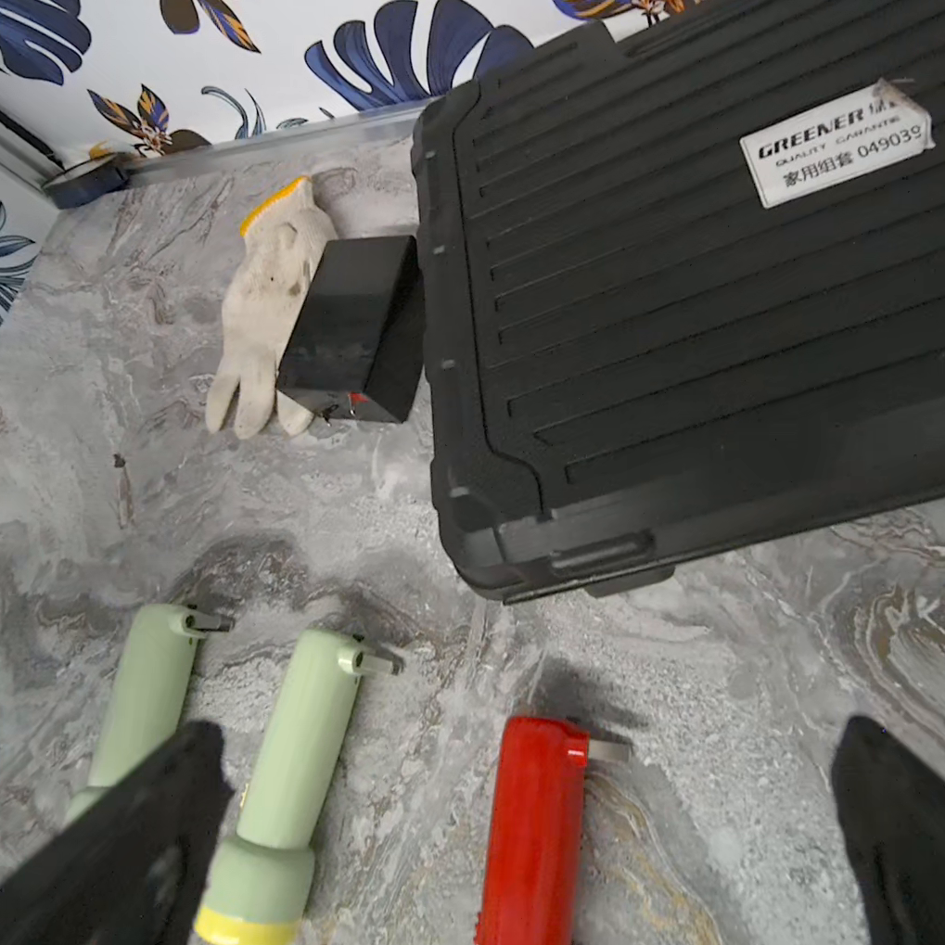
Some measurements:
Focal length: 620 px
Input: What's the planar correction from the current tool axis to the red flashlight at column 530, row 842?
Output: 0.002 m to the left, 0.165 m down
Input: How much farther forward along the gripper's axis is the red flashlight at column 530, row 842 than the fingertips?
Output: 0.084 m
